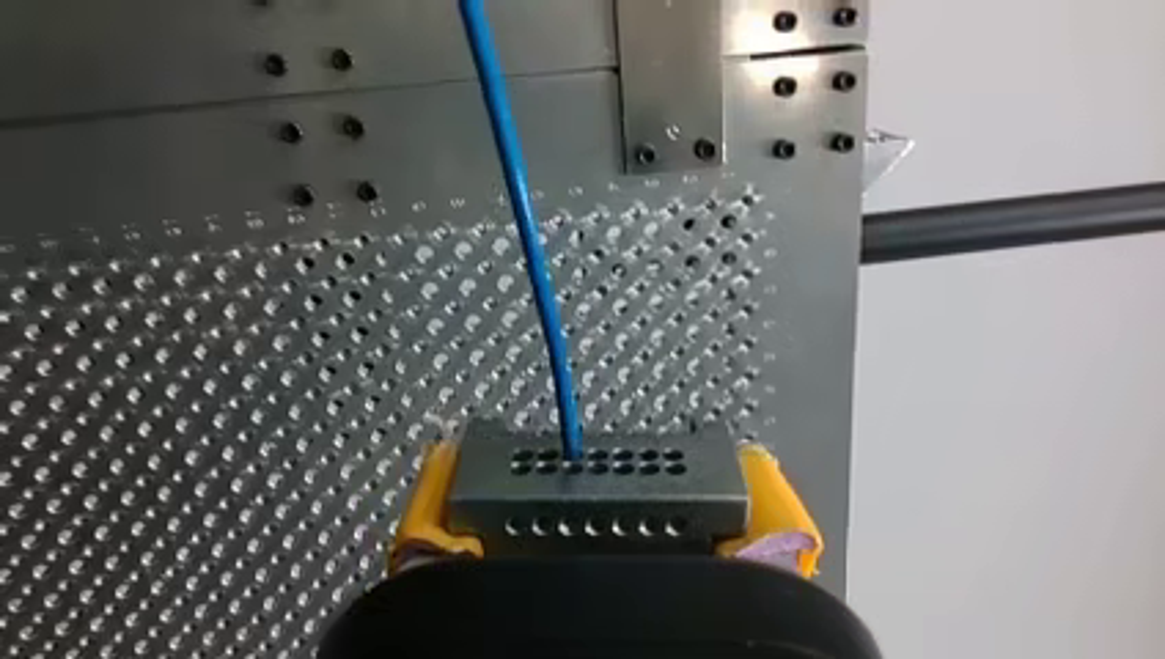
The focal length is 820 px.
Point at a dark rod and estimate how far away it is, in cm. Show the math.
Location: (1097, 212)
Opposite edges: (1011, 201), (1016, 245)
Size in the image = √((1016 − 1011)² + (245 − 201)²) = 44 px
Real size ≈ 2.6 cm
Depth = focal length × real size ÷ size in the image = 820 × 2.6 ÷ 44 = 48.5 cm
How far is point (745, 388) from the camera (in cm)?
47.1
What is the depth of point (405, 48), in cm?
38.9
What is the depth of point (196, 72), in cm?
38.4
